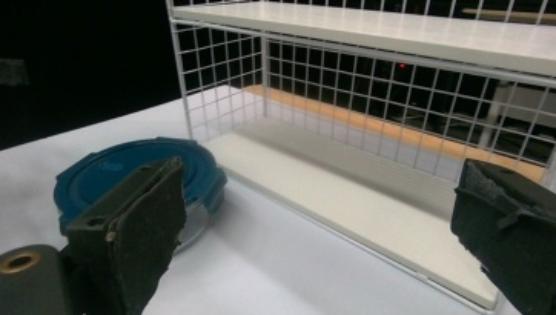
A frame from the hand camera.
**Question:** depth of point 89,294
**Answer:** Around 2.6 in.

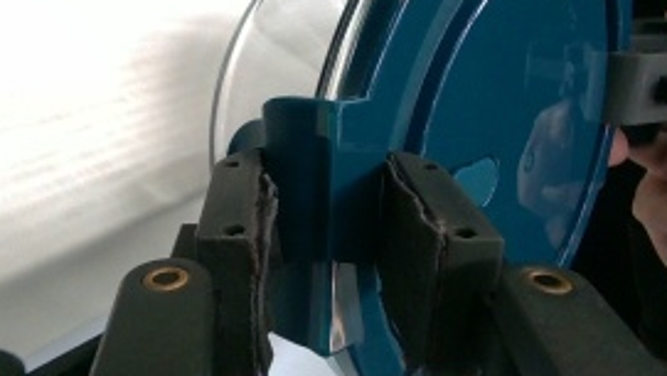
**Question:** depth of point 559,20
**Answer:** Around 6.5 in.

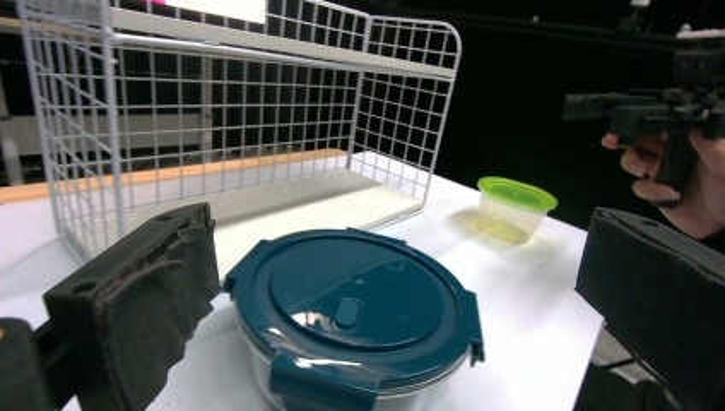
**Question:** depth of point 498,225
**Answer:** Around 19.4 in.

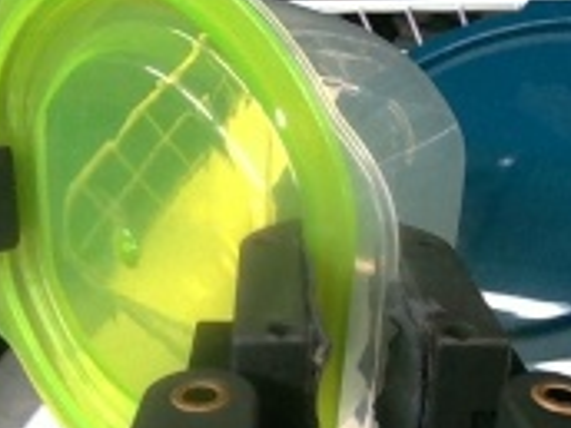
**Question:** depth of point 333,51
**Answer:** Around 5.1 in.

